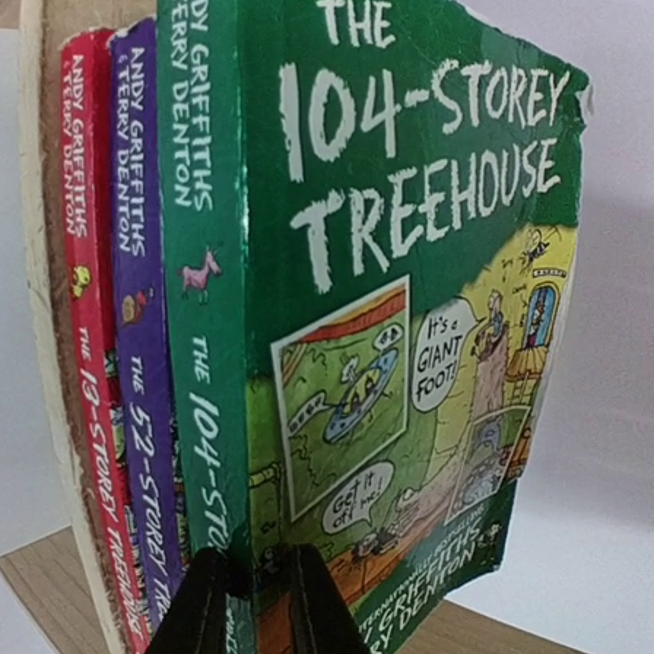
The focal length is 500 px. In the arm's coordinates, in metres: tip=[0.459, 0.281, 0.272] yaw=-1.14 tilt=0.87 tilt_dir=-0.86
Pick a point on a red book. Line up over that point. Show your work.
Red book: at (89, 329)
Going straight down, the gripper lands at: (258, 569)
Gap right in the image: about -0.005 m
Gap up in the image: about 0.044 m
Image right, in the arm's axes = (cos(yaw), sin(yaw)) = (cos(-1.14), sin(-1.14)) = (0.418, -0.909)
Image up, in the arm's axes = (-sin(yaw), cos(yaw)) = (0.909, 0.418)
Move = gap right * image right + gap up * image up = -0.005 * (0.418, -0.909) + 0.044 * (0.909, 0.418) = (0.038, 0.023) m
Goal = tip + move = (0.459, 0.281) + (0.038, 0.023) = (0.497, 0.304) m
Distance to move = sqrt(0.038^2 + 0.023^2) = 0.044 m
Lined up before moving (within 0.02 m)? 0.044 >= 0.02, so no
